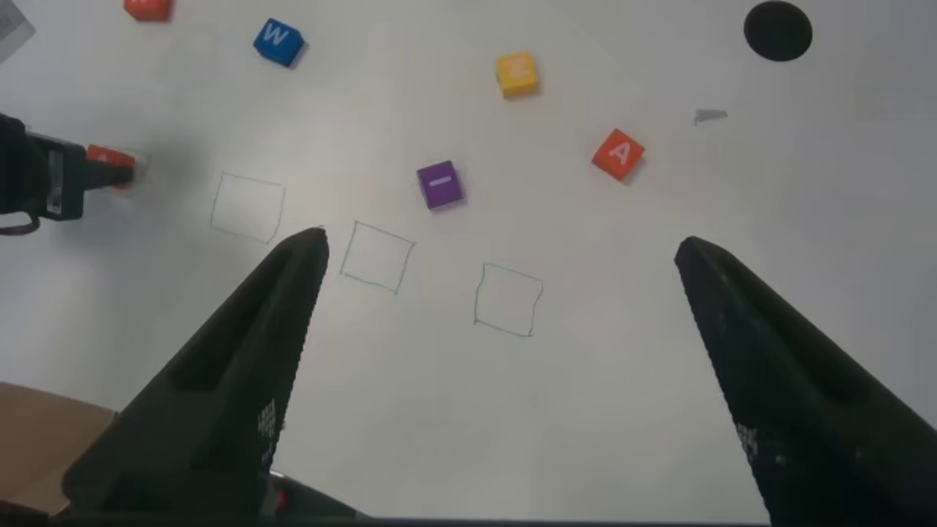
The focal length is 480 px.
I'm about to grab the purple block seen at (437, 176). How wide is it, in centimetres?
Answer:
2.8
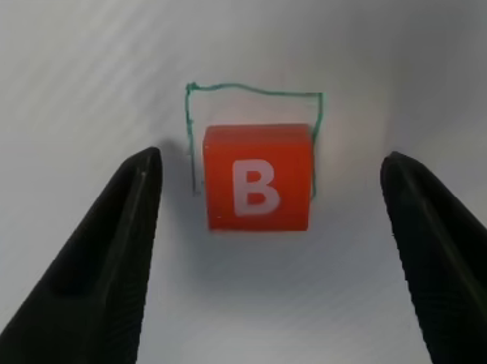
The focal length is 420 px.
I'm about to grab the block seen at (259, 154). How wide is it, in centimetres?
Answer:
3.0
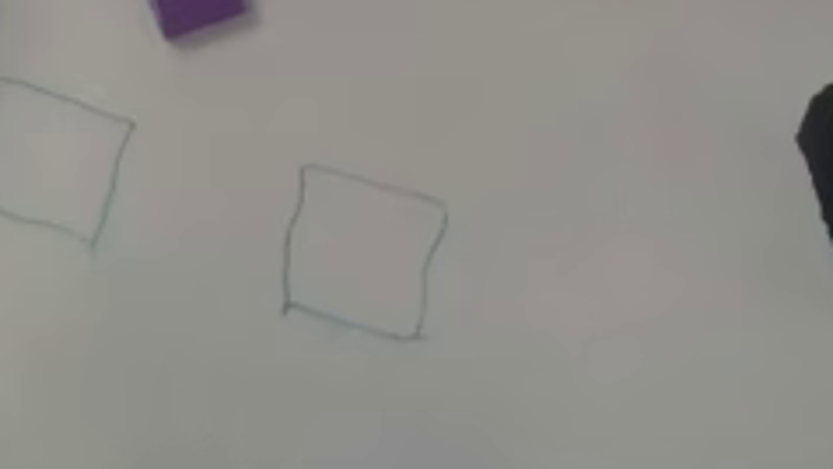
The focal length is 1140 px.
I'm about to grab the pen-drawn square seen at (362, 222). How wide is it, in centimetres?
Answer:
4.8
